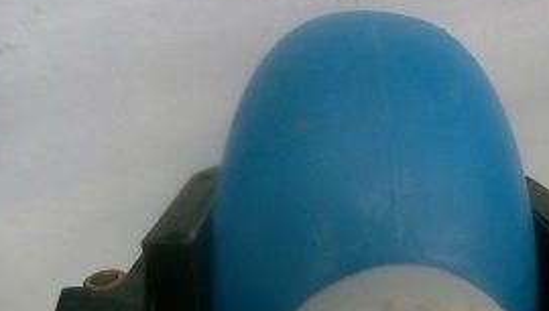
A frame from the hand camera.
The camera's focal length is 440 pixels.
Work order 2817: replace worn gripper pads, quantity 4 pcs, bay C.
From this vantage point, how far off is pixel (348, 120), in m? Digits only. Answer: 0.078
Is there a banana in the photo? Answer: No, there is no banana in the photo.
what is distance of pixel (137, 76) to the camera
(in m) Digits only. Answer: 0.257
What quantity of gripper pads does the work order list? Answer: 4 pcs
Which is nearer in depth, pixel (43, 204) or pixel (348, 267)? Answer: pixel (348, 267)
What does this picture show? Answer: A smooth, rounded blue object with a whitish rounded part at the bottom edge sits between dark gripper parts against a pale grey-white background.
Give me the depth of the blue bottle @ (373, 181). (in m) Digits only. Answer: 0.072
